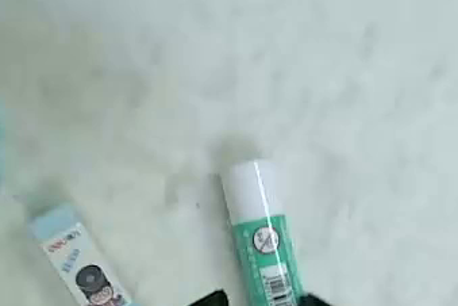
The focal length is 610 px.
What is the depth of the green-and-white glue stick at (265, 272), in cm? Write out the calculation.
Actual size ≈ 2.1 cm
Edge pixels: (244, 277), (296, 265)
Size in pixels = √((296 - 244)² + (277 - 265)²) = 53 px
Distance = focal length · actual size / size in pixels = 610 · 2.1 / 53 = 24.2 cm
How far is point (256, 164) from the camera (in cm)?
22.6
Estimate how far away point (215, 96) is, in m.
0.237
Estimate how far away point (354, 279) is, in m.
0.236
